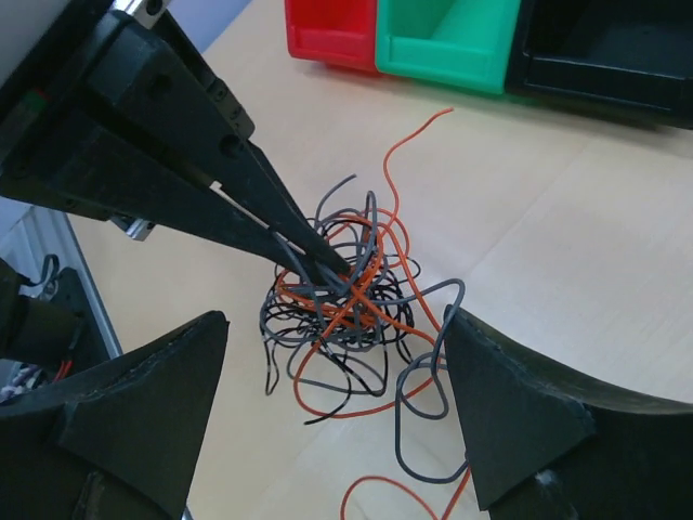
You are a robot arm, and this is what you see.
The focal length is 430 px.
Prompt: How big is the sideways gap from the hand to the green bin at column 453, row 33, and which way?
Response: Right 102 mm.

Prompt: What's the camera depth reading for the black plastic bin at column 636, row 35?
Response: 301 mm.

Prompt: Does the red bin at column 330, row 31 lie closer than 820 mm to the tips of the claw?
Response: Yes.

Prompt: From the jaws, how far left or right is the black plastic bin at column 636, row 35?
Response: Right 211 mm.

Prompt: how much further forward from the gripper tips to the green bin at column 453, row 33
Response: 325 mm.

